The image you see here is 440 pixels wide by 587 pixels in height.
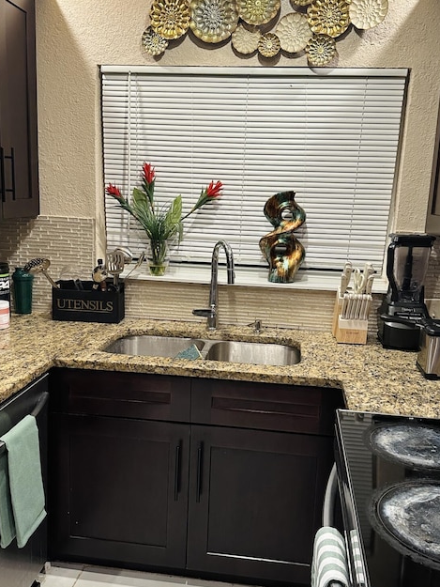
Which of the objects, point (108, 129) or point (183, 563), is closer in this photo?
point (183, 563)

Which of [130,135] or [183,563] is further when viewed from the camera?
[130,135]

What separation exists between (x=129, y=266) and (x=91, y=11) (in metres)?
1.15

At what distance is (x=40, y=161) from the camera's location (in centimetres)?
273

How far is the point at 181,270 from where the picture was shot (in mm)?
2783

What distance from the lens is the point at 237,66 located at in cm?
257

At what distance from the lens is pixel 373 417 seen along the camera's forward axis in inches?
66.7

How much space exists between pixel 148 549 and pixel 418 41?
2357 millimetres

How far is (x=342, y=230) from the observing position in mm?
2648

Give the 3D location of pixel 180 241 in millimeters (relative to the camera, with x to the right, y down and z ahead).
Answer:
(-189, -247, 2758)

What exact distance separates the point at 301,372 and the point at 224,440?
1.26 ft

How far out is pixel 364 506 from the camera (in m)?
1.19

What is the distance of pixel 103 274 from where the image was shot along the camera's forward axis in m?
2.65

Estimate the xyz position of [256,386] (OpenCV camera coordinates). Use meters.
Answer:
(0.13, 0.34, 2.08)

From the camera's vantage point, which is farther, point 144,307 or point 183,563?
point 144,307

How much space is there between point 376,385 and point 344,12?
5.12ft

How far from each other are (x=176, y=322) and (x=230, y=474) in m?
0.85

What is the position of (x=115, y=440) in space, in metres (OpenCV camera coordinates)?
(-0.40, 0.56, 2.17)

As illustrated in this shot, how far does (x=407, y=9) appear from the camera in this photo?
2.43m

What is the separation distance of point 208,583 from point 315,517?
52 cm

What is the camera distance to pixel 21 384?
1.84 m
